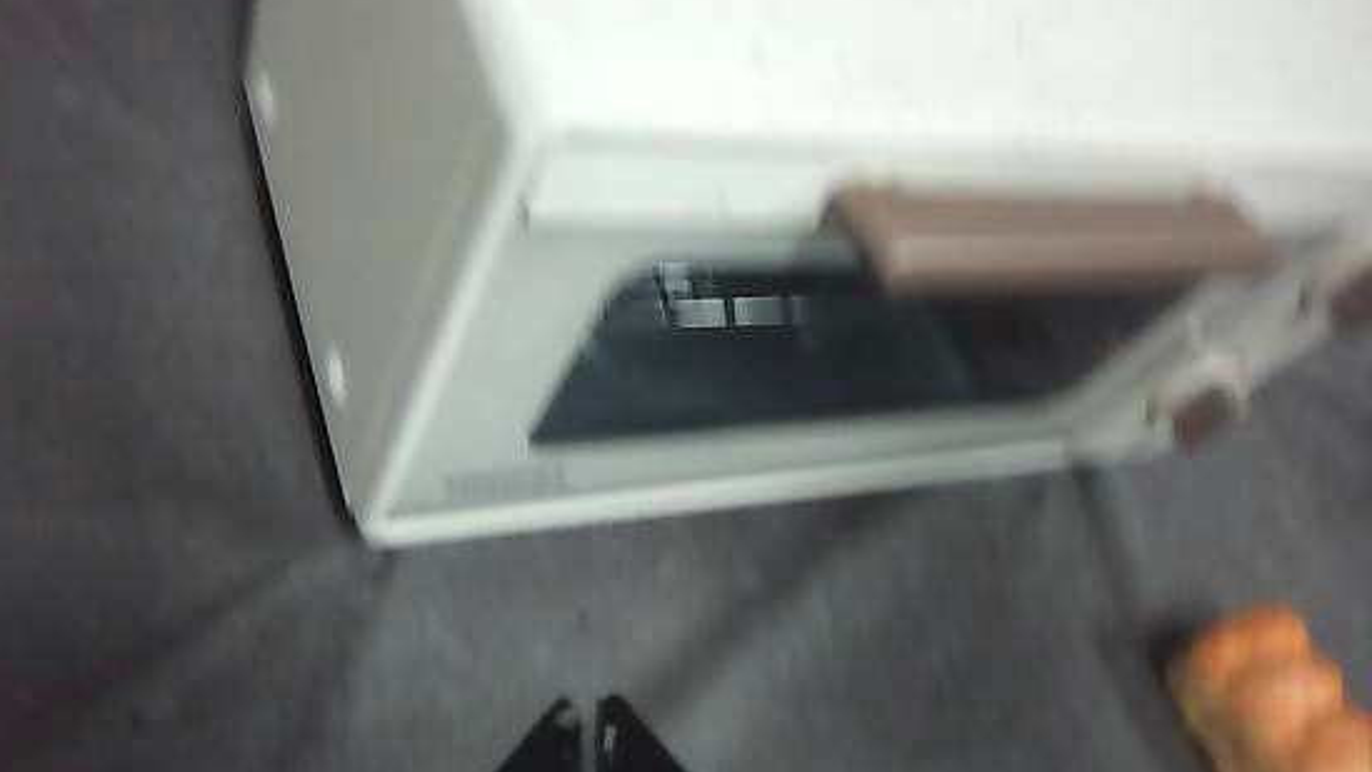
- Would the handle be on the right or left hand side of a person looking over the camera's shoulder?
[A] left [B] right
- [B]
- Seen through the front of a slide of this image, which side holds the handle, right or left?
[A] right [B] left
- [A]
